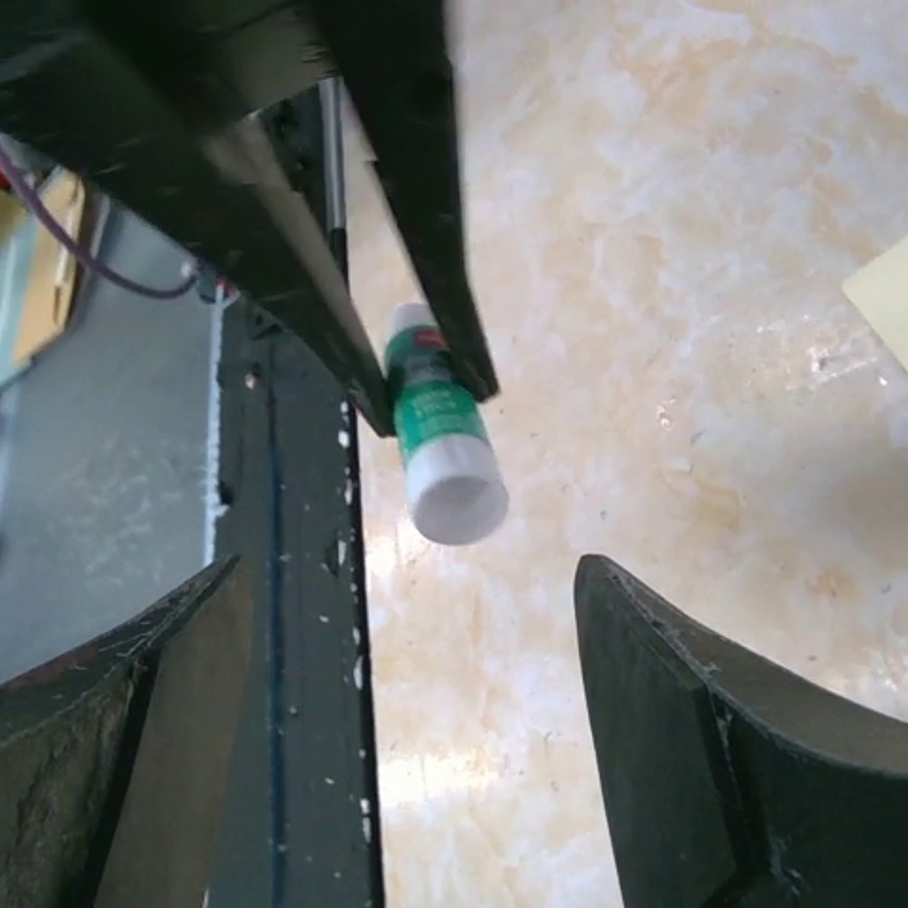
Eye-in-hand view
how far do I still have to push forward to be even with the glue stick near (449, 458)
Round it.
2 cm in the pointing direction.

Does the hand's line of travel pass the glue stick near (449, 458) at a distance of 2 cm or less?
Yep

